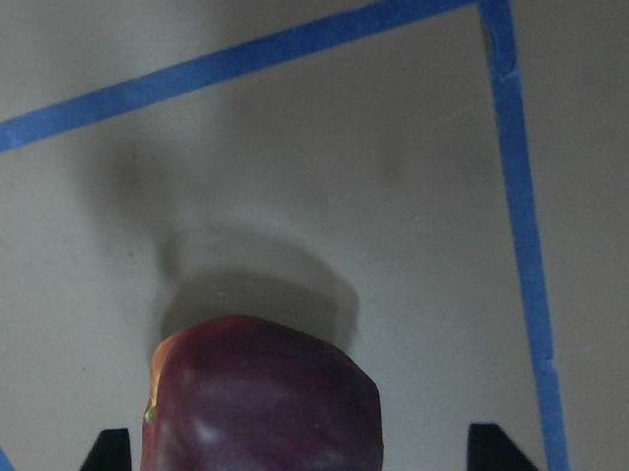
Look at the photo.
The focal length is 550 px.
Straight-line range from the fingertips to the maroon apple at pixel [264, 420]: 1.1 centimetres.
